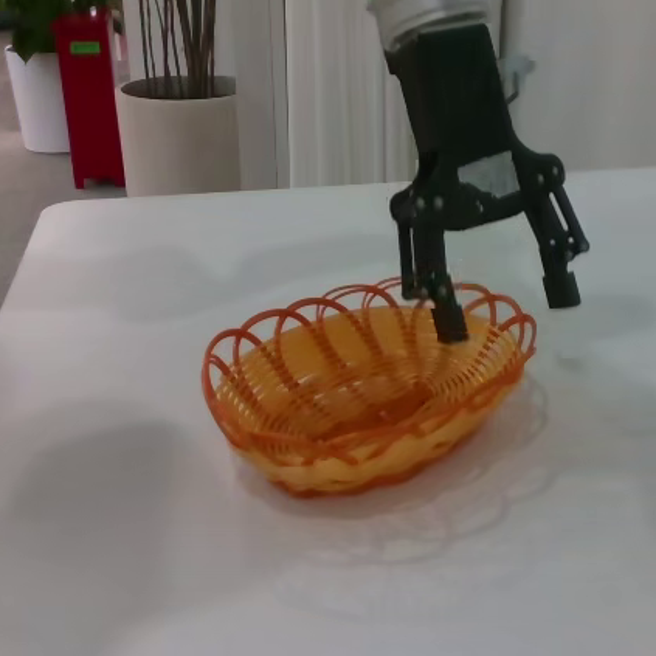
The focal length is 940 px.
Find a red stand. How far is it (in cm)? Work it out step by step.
Location: (89, 90)
Edges: (79, 13), (96, 182)
Apparent size = √((96 - 79)² + (182 - 13)²) = 170 px
Real size ≈ 54.3 cm
Depth = focal length · real size / apparent size = 940 · 54.3 / 170 = 300.2 cm
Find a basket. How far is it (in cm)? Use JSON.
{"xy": [365, 391], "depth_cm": 48.3}
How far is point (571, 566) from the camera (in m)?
0.361
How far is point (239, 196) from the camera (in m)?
0.817
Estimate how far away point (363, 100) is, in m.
1.729
